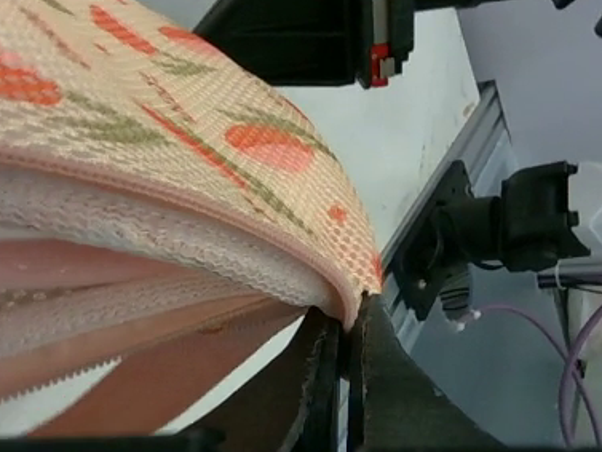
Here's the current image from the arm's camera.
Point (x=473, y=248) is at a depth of 56.5 cm.
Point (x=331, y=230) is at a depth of 12.3 cm.
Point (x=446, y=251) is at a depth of 57.9 cm.
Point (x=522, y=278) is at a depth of 83.5 cm.
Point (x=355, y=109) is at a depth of 50.6 cm.
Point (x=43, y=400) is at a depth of 28.6 cm.
